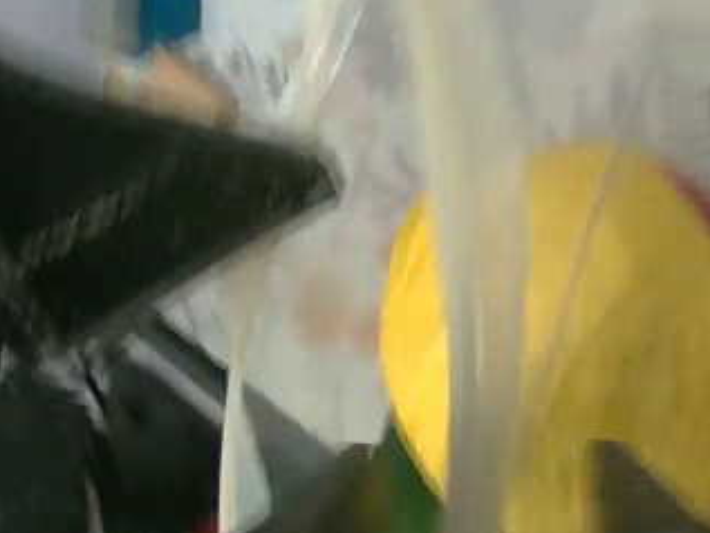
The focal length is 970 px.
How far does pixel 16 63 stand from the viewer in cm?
21.6

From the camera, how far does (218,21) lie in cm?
58.1

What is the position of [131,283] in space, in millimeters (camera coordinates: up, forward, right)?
(-4, 230, -50)

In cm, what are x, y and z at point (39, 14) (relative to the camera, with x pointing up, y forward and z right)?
(17.1, 71.5, -21.2)

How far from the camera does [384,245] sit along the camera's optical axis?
462mm

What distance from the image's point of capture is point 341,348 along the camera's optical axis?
18.51 inches

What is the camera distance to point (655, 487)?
11.4cm

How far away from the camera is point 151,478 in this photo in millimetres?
483

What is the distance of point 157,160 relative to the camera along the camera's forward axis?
0.753ft

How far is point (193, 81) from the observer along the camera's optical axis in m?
0.576

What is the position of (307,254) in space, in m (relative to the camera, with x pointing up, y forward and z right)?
(0.005, 0.498, -0.022)

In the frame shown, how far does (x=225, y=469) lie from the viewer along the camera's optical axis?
0.500m
